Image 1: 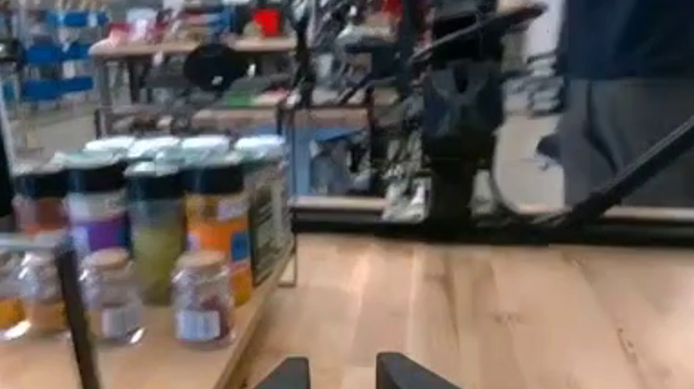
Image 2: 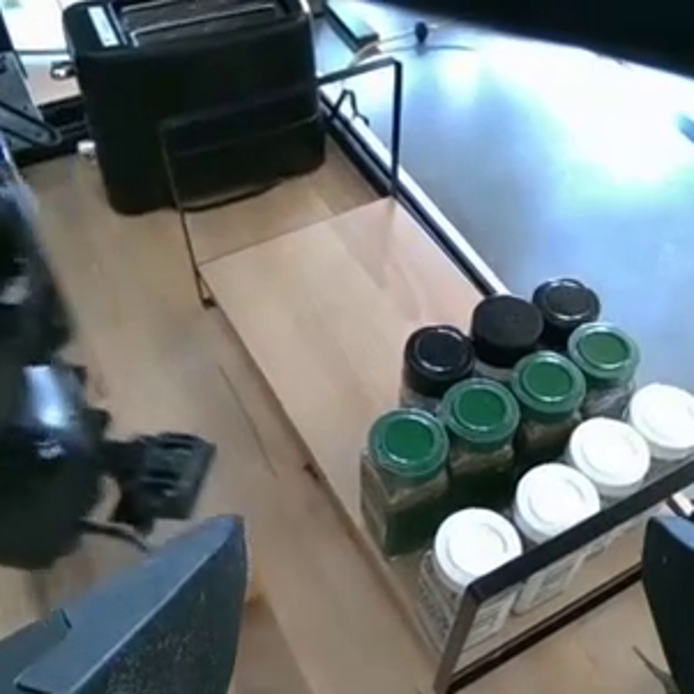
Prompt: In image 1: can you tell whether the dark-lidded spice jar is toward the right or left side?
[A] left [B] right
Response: A

